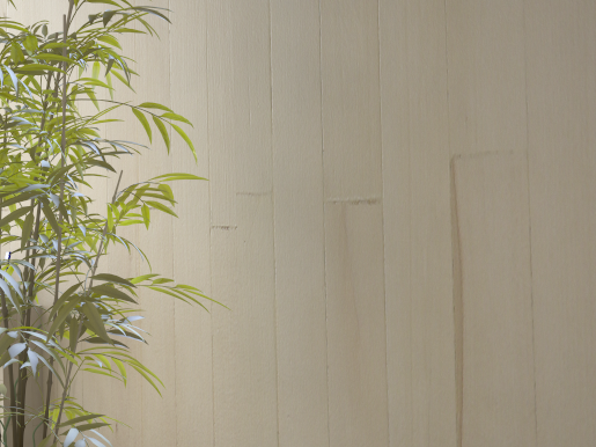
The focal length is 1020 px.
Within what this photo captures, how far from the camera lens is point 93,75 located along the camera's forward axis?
2.36 m

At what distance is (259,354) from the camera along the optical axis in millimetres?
2383

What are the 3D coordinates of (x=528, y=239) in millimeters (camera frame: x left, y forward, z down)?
(-391, 1756, 26)

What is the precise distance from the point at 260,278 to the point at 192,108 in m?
0.50

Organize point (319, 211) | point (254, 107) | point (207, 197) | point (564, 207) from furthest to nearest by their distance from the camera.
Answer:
point (207, 197), point (254, 107), point (319, 211), point (564, 207)

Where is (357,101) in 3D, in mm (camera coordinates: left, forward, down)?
(-121, 2091, -250)

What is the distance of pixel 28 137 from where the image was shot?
7.81 feet

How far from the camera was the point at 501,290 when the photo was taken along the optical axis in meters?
1.81

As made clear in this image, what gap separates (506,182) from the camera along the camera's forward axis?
5.87ft

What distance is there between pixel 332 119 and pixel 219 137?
431 millimetres

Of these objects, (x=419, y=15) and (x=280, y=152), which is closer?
(x=419, y=15)

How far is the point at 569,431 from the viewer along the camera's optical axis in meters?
1.70

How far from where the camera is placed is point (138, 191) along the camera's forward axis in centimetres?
236

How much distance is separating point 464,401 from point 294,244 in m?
0.57

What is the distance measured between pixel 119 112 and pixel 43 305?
79 centimetres

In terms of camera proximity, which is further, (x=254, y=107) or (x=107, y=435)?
(x=107, y=435)

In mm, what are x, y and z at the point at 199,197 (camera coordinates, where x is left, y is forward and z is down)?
(248, 2571, -66)

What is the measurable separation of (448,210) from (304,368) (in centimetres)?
56

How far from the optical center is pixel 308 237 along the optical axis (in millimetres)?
2229

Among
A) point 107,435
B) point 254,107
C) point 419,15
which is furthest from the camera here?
point 107,435

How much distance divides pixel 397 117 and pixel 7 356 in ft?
2.84

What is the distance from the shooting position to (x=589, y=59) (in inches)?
64.7
